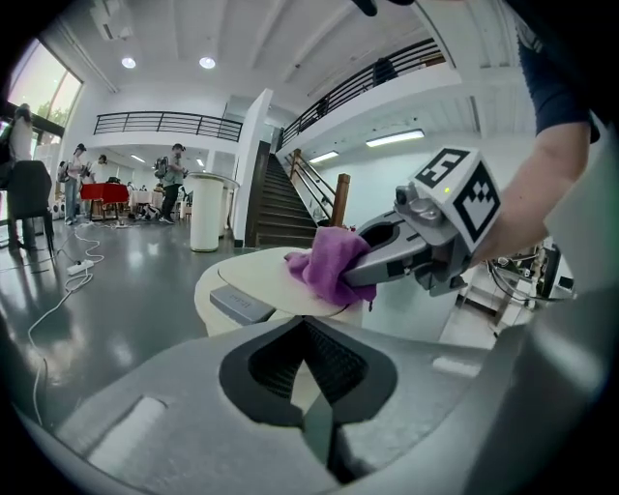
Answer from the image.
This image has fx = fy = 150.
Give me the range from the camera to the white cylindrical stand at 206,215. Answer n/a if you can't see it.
~1.21 metres.

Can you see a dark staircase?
Yes.

